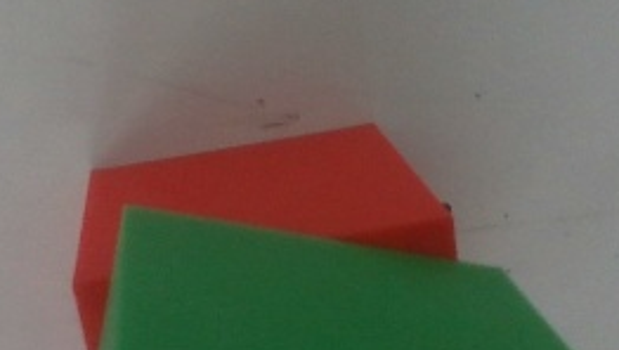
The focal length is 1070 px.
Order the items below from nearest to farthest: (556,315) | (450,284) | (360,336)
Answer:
1. (360,336)
2. (450,284)
3. (556,315)

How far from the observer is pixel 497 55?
0.590 feet

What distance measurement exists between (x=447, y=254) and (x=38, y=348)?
75mm

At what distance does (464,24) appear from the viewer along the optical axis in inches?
7.00

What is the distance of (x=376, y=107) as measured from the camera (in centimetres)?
17.9

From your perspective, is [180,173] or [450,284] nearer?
[450,284]

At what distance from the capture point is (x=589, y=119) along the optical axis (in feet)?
0.609

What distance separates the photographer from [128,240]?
0.126 meters

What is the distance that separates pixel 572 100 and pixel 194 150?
0.064 m

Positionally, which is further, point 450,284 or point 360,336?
point 450,284

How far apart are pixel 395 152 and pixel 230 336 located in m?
0.071

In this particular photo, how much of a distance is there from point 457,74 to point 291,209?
4.4cm

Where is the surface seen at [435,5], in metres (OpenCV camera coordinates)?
(0.020, -0.027, 0.176)

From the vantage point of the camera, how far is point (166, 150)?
6.95 inches

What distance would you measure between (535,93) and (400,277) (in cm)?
5.7

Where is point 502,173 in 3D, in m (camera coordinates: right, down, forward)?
(0.033, 0.000, 0.186)

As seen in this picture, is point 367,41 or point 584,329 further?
point 584,329

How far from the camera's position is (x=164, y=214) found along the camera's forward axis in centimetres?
13.8

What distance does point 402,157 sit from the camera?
16.9 cm

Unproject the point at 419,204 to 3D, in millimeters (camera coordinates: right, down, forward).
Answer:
(16, 4, 152)

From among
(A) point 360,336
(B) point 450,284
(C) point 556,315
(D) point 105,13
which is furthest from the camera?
(C) point 556,315

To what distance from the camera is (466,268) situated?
0.154 m

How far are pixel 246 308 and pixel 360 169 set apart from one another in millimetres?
54
